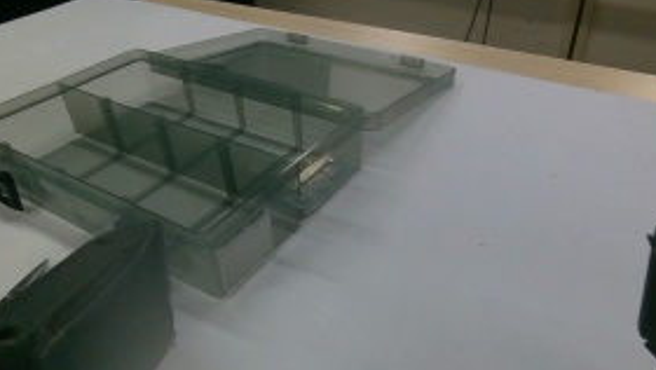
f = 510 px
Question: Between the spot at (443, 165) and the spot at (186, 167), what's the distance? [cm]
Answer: 15 centimetres

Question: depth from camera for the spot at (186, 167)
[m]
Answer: 0.30 metres

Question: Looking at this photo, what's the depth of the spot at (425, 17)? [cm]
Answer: 156 centimetres

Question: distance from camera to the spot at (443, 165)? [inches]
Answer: 12 inches

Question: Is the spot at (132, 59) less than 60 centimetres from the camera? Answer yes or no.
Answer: Yes

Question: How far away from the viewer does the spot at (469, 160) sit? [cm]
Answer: 31 centimetres

